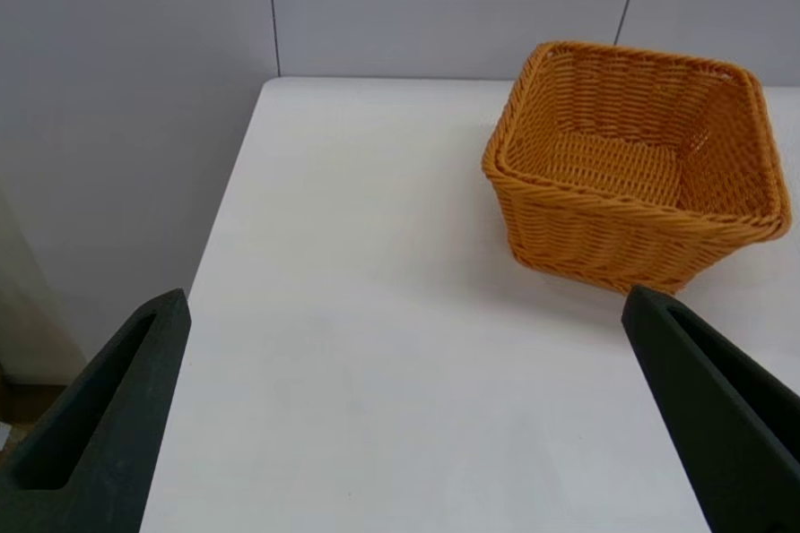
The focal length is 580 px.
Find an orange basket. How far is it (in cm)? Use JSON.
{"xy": [638, 166], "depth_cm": 54.4}
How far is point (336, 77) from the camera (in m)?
0.701
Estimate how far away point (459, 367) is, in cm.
38.0
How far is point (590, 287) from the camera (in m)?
0.440
